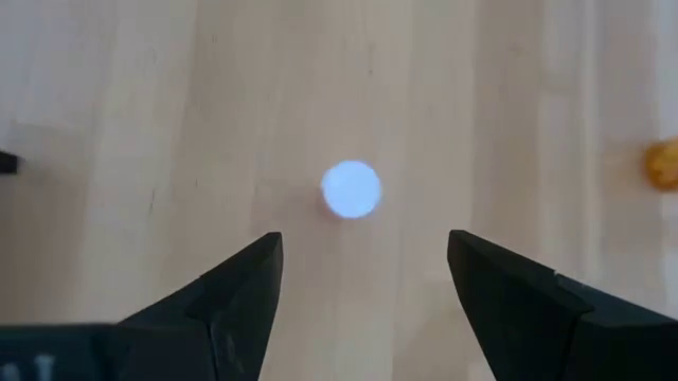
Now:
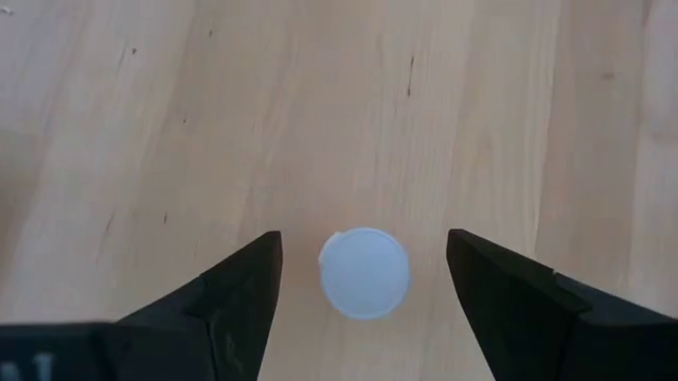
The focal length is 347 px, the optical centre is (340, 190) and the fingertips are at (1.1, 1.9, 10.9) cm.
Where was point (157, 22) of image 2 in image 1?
[169, 28]
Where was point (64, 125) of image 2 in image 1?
[106, 121]
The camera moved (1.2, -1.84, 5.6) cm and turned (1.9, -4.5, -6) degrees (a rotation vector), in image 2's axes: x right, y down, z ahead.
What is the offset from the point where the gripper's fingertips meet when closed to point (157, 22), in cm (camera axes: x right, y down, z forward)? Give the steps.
Same point in image 1: (169, 28)
Lens distortion: small
Corrected for the turn = (169, 28) rotated by (-1.9, 4.5, 6) degrees = (220, 32)
Shift in x = 220 − 157 = 63 px
Pixels from centre = 220 − 340 = -120 px
Depth = (focal length × move right − pixels from centre × move ahead) ÷ shift = (347 × 1.2 − (-120) × 5.6) ÷ 63 = (416.4 − (-672)) ÷ 63 = 1088.4 ÷ 63 = 17.3 cm
Right of the camera = (x − centre x) × depth ÷ focal length = (157 − 340) × 17.3 ÷ 347 = -9.1 cm
Down from the camera = (y − centre y) × depth ÷ focal length = (22 − 190) × 17.3 ÷ 347 = -8.4 cm
Offset = (right, down, depth) − fingertips = (-9.1, -8.4, 17.3) − (1.1, 1.9, 10.9) = (-10.2, -10.3, 6.4) cm
If I closed now, would that point be between the fingertips? no
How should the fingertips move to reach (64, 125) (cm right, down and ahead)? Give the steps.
Same point in image 1: (106, 121)
Lens distortion: small
Corrected for the turn = (106, 121) rotated by (-1.9, 4.5, 6) degrees = (152, 114)
Shift in x = 152 − 64 = 88 px
Pixels from centre = 152 − 340 = -188 px
Depth = (focal length × move right − pixels from centre × move ahead) ÷ shift = (347 × 1.2 − (-188) × 5.6) ÷ 88 = (416.4 − (-1052.8)) ÷ 88 = 1469.2 ÷ 88 = 16.7 cm
Right of the camera ≈ -13.5 cm
Down from the camera ≈ -3.2 cm
Offset = (right, down, depth) − fingertips = (-13.5, -3.2, 16.7) − (1.1, 1.9, 10.9) = (-14.6, -5.1, 5.8) cm
If I closed now, would that point be between the fingertips? no
